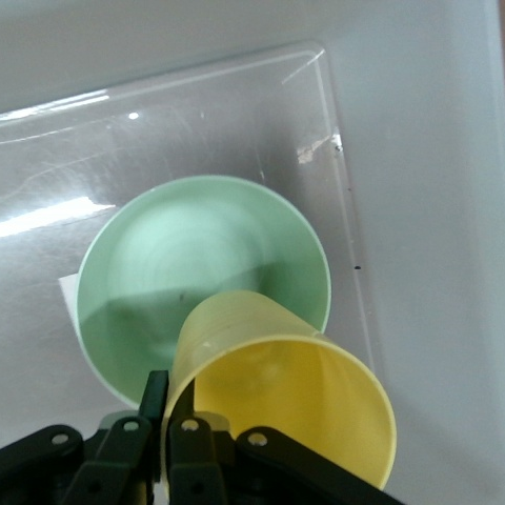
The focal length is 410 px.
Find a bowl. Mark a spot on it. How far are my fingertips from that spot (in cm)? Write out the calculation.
Where the fingertips would meet: pixel (170, 411), depth ≈ 16.4 cm
Bowl: pixel (193, 253), depth ≈ 23.3 cm
Ahead = object depth - fingertip depth = 23.3 - 16.4 = 6.9 cm
Right of the fingertips ≈ 0.9 cm
Down from the fingertips ≈ -6.5 cm
Total distance = √(ahead² + right² + down²) = √(6.9² + 0.9² + (-6.5)²) = 9.5 cm
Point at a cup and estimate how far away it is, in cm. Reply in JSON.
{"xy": [277, 389], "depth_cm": 19.4}
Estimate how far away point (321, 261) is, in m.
0.200
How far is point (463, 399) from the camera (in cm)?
20.7
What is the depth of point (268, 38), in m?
0.208
